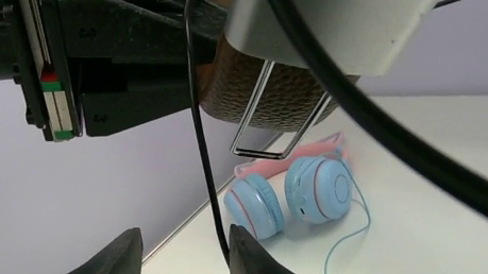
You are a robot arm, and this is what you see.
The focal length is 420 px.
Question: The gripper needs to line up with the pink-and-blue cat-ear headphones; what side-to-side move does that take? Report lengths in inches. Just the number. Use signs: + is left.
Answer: -5.3

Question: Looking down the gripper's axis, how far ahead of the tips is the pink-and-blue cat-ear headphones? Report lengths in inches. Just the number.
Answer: 8.2

